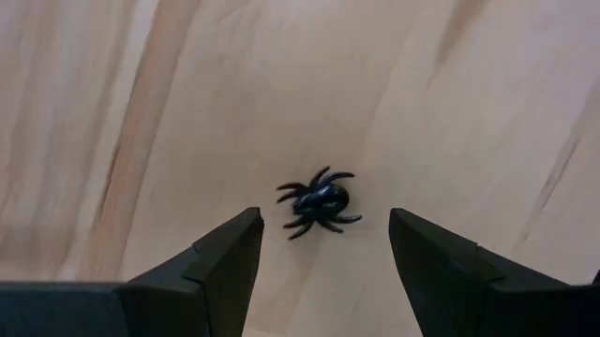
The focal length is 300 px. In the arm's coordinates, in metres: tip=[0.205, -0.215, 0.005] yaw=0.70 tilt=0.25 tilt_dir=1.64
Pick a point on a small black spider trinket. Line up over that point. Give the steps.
Small black spider trinket: pixel (319, 201)
Spot straight below the gripper: (320, 211)
Error right in the image ≈ -0.001 m
Error up in the image ≈ 0.005 m
Image right, in the arm's axes = (cos(yaw), sin(yaw)) = (cos(0.70), sin(0.70)) = (0.765, 0.644)
Image up, in the arm's axes = (-sin(yaw), cos(yaw)) = (-0.644, 0.765)
Move = error right · image right + error up · image up = -0.001 · (0.765, 0.644) + 0.005 · (-0.644, 0.765) = (-0.004, 0.003) m
New position = tip + move = (0.205, -0.215) + (-0.004, 0.003) = (0.201, -0.212) m
Distance to move = √((-0.004)² + 0.003²) = 0.005 m
Already lined up (within 0.02 m)? 0.005 < 0.02, so yes
